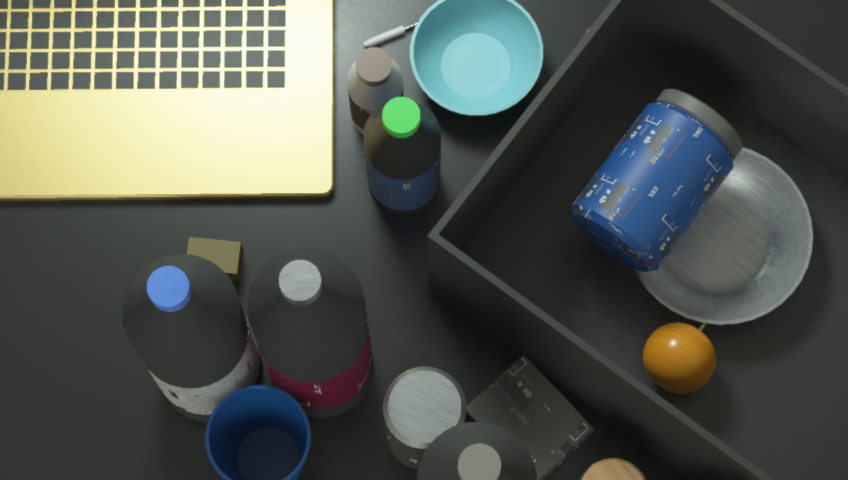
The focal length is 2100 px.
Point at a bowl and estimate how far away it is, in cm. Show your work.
Pixel: (738, 248)
Opposite edges: (684, 315), (796, 187)
Size in the image = √((796 − 684)² + (315 − 187)²) = 170 px
Real size ≈ 14.8 cm
Depth = focal length × real size / size in the image = 2100 × 14.8 / 170 = 182.8 cm
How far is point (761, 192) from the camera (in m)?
1.814
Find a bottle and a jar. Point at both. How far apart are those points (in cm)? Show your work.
Bottle: pixel (403, 156), depth ≈ 168.9 cm
Jar: pixel (657, 180), depth ≈ 170.1 cm
Offset across the image ≈ 20.7 cm
Depth offset = 170.1 − 168.9 = 1.2 cm
Straight-line distance = √(offset across the image² + depth offset²) = √(20.7² + 1.2²) = 20.7 cm
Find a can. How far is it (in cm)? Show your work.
Pixel: (420, 411)
Opposite edges: (388, 442), (452, 377)
Size in the image = √((452 − 388)² + (442 − 377)²) = 91 px
Real size ≈ 7.6 cm
Depth = focal length × real size / size in the image = 2100 × 7.6 / 91 = 175.4 cm
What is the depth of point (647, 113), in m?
1.735
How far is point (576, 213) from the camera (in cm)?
172.6
